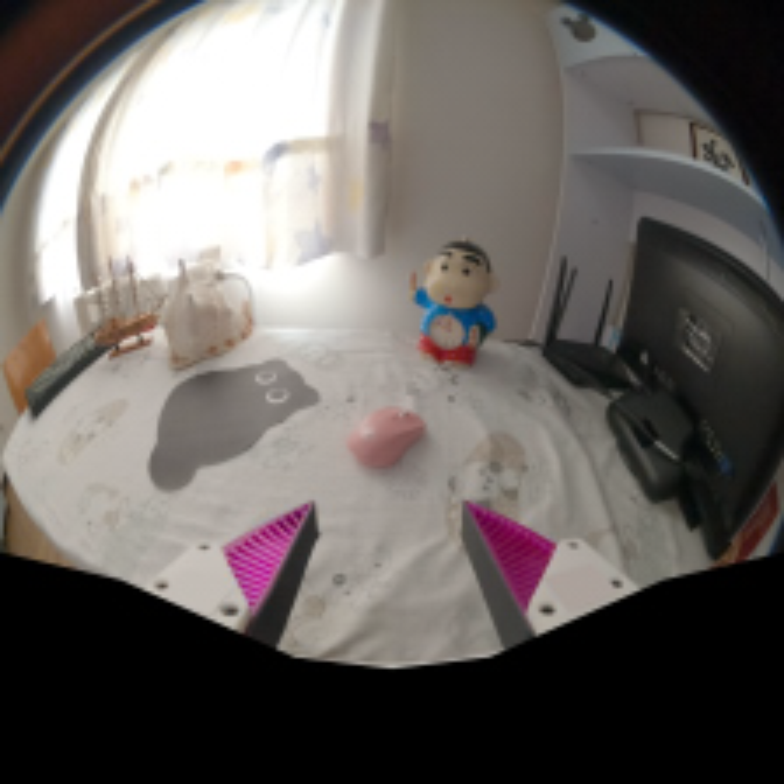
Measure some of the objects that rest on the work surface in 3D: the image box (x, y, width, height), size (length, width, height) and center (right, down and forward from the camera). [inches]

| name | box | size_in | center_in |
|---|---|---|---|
| pink computer mouse | [346, 406, 78, 63] | [3.5, 2.3, 1.2] | [-0.3, 2.2, 14.8] |

